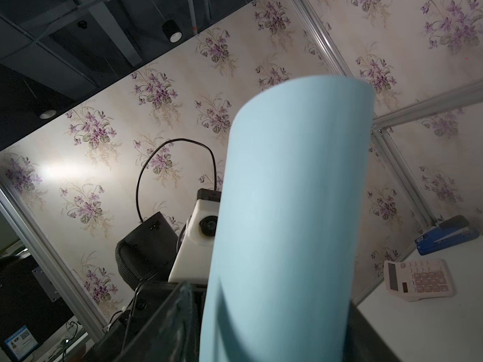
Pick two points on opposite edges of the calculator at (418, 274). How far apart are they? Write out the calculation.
Real size ≈ 11.0 cm
Edge pixels: (418, 259), (419, 299)
Size in the image = sqrt((419 - 418)^2 + (299 - 259)^2) = 40 px
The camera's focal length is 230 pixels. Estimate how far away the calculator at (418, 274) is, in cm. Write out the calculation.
Distance = focal length * real size / size in the image = 230 * 11.0 / 40 = 63.2 cm
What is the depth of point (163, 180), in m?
0.708
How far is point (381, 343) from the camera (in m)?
0.066
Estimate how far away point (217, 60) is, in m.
0.747
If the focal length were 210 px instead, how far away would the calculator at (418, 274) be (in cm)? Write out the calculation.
Distance = focal length * real size / size in the image = 210 * 11.0 / 40 = 57.8 cm
